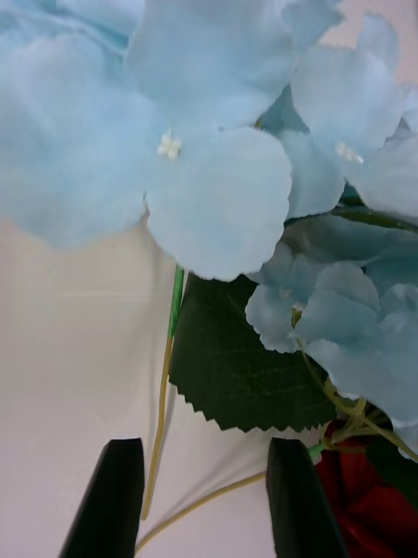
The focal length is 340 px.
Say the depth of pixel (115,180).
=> That's 7.3 cm.
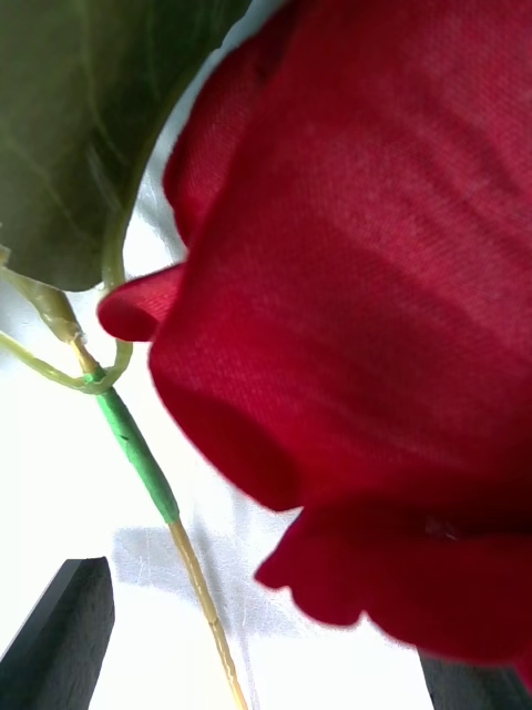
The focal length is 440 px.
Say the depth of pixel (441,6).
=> That's 7.1 cm.
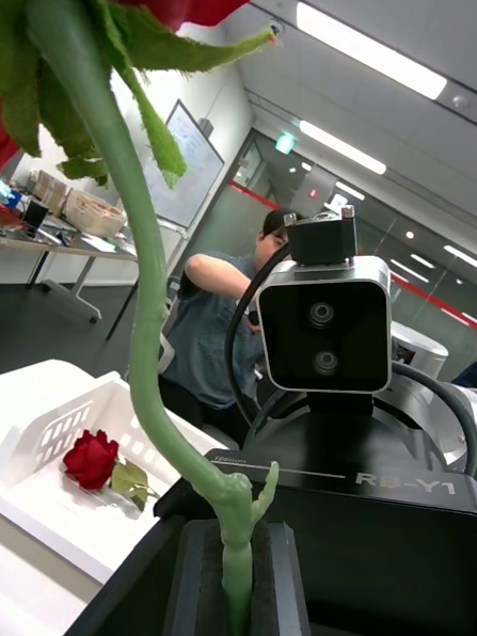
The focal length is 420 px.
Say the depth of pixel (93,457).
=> That's 58.7 cm.
